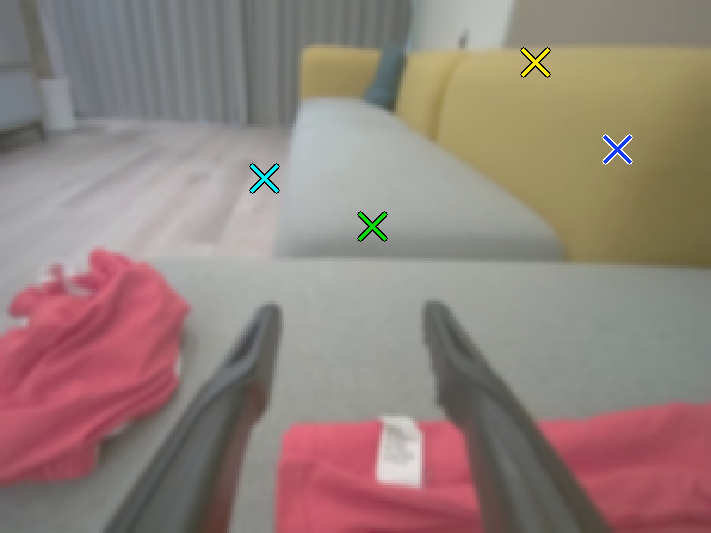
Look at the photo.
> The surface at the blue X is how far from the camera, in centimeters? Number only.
65.3
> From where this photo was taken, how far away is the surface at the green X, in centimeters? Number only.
65.7
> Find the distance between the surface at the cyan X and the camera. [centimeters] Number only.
202.1
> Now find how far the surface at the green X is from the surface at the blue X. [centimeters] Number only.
46.4
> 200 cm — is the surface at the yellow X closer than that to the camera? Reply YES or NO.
YES
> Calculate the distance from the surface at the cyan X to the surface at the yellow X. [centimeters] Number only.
144.1
